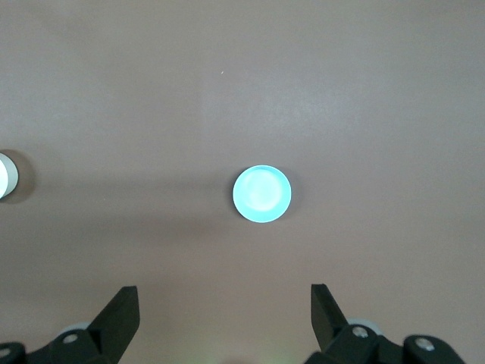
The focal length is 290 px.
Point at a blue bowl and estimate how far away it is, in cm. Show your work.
Location: (261, 193)
Opposite edges: (232, 194), (291, 194)
Size in pixels = 291 - 232 = 59 px
True size ≈ 12.3 cm
Distance = focal length * true size / size in pixels = 290 * 12.3 / 59 = 60.5 cm
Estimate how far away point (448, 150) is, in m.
0.62
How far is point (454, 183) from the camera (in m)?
0.63
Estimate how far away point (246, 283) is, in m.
0.67
